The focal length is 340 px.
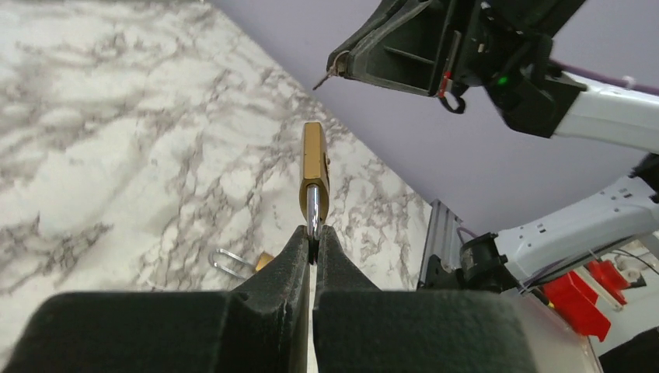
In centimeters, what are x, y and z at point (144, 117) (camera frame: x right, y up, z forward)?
(-25.0, 9.6, 44.3)

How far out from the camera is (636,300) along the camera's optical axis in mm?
1967

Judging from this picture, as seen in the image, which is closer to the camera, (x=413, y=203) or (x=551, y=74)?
(x=551, y=74)

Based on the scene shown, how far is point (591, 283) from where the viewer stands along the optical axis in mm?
1231

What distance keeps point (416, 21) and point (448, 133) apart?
55.0 cm

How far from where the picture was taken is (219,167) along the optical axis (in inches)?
18.55

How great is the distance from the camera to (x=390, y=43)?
0.762 ft

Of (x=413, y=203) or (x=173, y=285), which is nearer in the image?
(x=173, y=285)

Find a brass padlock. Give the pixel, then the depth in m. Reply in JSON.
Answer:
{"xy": [314, 167], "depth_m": 0.132}

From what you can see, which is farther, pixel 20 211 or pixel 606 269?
pixel 606 269

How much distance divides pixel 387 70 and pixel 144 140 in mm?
333

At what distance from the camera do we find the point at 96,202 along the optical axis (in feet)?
1.111

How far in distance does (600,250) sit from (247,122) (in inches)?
21.78

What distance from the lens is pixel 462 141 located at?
2.465 ft

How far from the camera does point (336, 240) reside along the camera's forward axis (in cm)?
12.3

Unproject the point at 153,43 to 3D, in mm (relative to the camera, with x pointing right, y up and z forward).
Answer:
(-296, 243, 551)

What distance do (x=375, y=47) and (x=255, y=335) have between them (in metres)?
0.217

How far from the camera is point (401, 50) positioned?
0.241 metres
